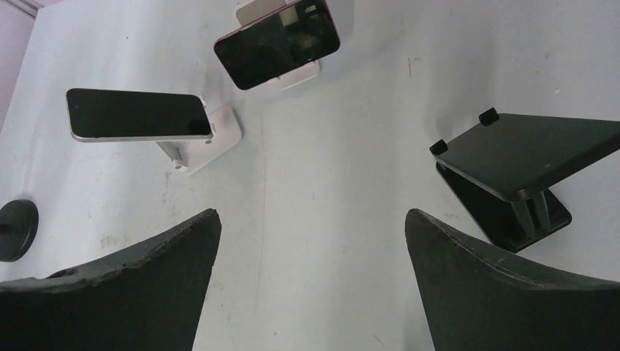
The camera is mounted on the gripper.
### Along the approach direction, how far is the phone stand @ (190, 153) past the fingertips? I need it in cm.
23.5

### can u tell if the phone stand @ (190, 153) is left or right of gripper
left

